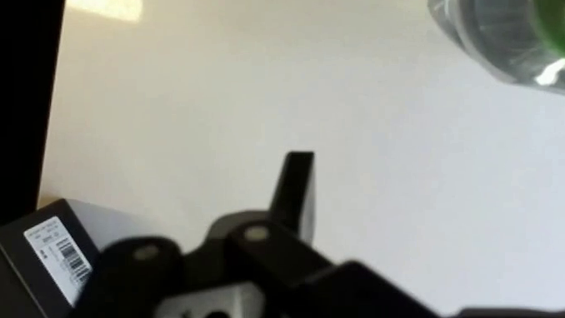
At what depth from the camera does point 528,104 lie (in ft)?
1.059

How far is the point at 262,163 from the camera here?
37.4cm

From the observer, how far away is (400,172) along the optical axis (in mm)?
352

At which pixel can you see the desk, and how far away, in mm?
(200, 95), 375 mm

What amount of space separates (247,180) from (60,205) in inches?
4.76

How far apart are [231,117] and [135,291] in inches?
10.75

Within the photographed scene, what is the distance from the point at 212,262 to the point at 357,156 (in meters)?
0.245

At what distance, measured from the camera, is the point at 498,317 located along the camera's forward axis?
96 millimetres

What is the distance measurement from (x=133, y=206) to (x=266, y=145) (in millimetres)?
97

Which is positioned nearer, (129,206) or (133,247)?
(133,247)

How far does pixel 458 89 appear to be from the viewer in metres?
0.331

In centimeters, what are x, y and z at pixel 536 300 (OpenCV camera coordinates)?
(14.7, 8.3, 34.6)

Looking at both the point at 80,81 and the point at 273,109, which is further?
the point at 80,81

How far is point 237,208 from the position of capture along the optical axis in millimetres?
385

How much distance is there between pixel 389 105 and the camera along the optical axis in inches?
13.56

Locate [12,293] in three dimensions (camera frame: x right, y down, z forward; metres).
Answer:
(-0.144, 0.072, 0.360)

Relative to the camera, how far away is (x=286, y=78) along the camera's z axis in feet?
1.174

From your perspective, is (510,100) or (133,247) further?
(510,100)
